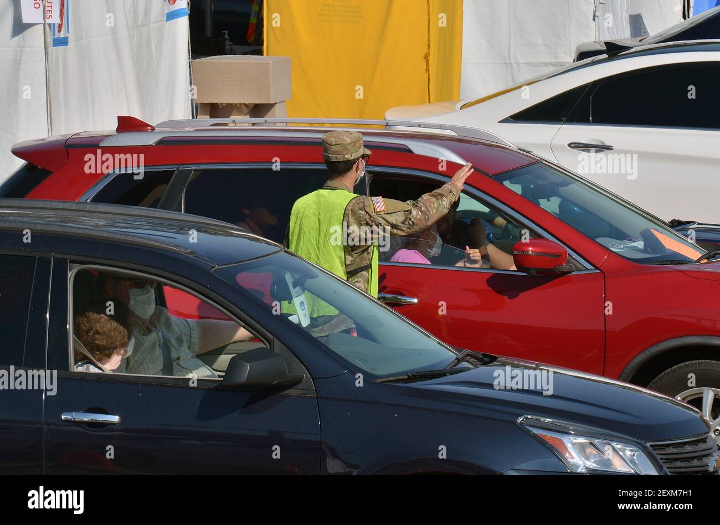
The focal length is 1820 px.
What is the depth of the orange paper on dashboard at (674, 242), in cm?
1059.4
